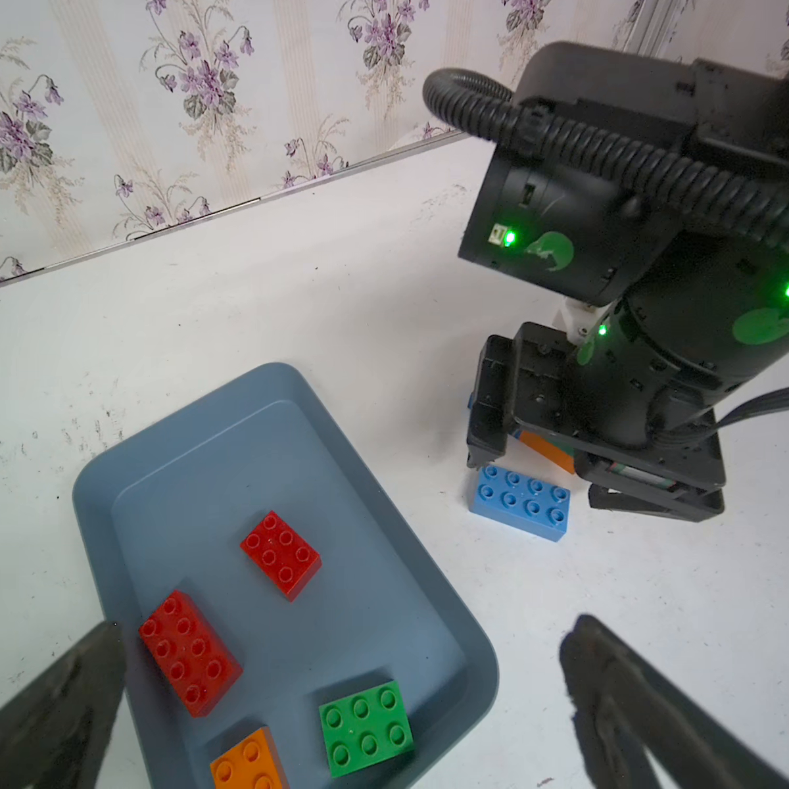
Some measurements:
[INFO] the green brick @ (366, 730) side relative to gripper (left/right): Right.
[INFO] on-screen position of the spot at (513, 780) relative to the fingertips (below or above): Below.
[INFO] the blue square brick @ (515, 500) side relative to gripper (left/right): Right.
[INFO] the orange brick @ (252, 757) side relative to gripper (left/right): Left.
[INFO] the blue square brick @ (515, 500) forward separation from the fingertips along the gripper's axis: 7.2in.
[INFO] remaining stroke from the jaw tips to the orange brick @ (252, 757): 2.7in.
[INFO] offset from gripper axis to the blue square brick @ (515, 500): Right 4.7in; down 4.7in.
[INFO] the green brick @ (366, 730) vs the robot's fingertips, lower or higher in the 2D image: Lower.
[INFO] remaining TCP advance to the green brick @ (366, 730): 3.1in.
